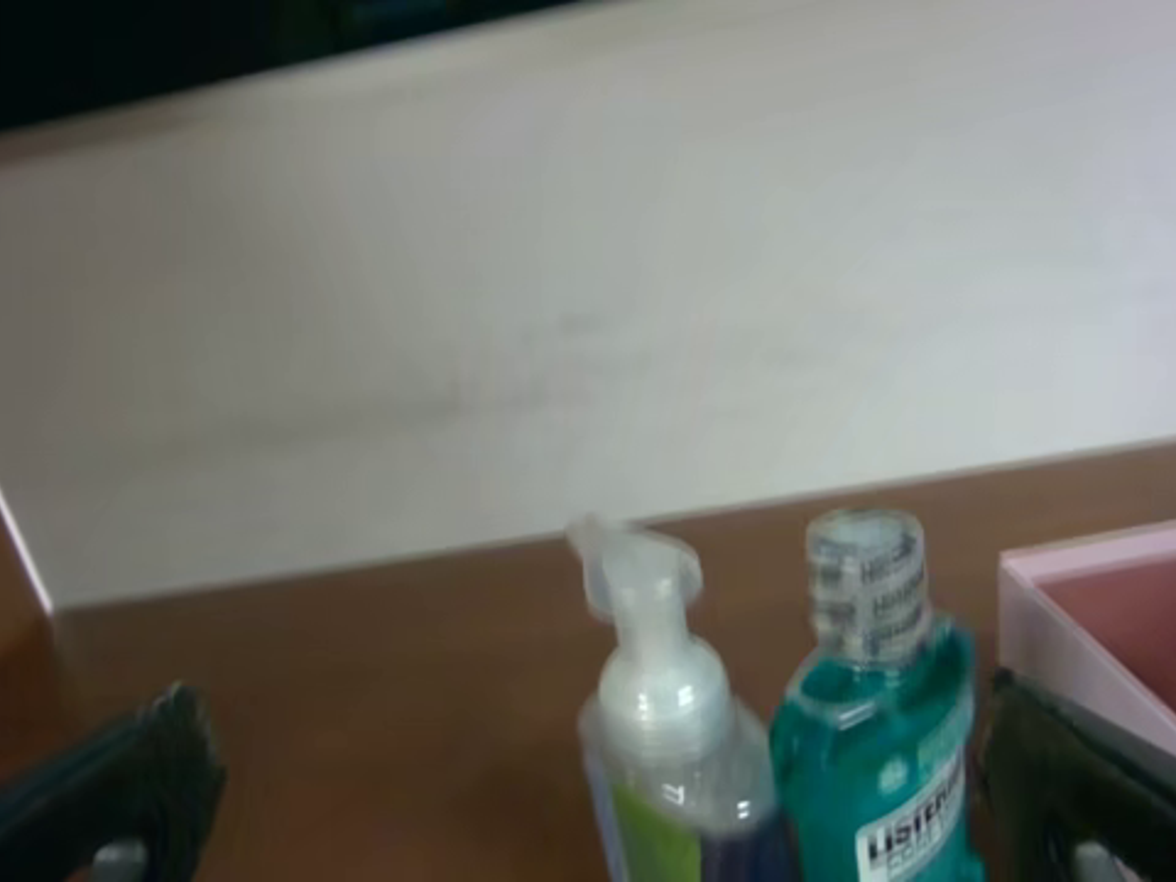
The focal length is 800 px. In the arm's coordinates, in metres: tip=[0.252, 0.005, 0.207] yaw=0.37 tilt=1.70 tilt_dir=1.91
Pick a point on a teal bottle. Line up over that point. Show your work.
Teal bottle: at (873, 726)
Where the gripper would land: below the picture
Offset right in the picture ≈ 0.059 m
Offset up in the picture ≈ 0.097 m
Picture right, in the arm's axes = (cos(yaw), sin(yaw)) = (cos(0.37), sin(0.37)) = (0.932, 0.362)
Picture up, in the arm's axes = (-sin(yaw), cos(yaw)) = (-0.362, 0.932)
Move = offset right × picture right + offset up × picture up = 0.059 × (0.932, 0.362) + 0.097 × (-0.362, 0.932) = (0.020, 0.112) m
Target = tip + move = (0.252, 0.005) + (0.020, 0.112) = (0.272, 0.117) m
Length of the move = √(0.020² + 0.112²) = 0.114 m
Lined up to begin with (within 0.02 m)? 0.114 ≥ 0.02, so no
